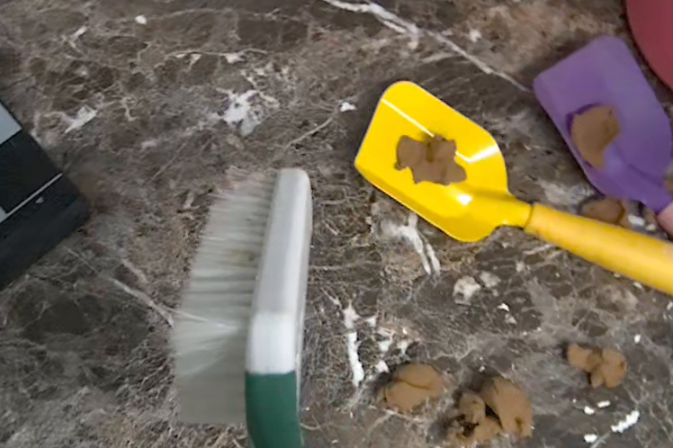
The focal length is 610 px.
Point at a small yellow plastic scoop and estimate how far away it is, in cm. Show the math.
Pixel: (469, 206)
Endpoints: (370, 124), (654, 288)
Size in pixels = sqrt((654 - 370)^2 + (288 - 124)^2) = 328 px
Actual size ≈ 17.3 cm
Depth = focal length * actual size / size in pixels = 610 * 17.3 / 328 = 32.2 cm
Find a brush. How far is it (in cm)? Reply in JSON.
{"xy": [241, 310], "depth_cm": 13.2}
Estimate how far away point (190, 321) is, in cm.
13.2
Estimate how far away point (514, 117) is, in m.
0.370
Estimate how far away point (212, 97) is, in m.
0.355
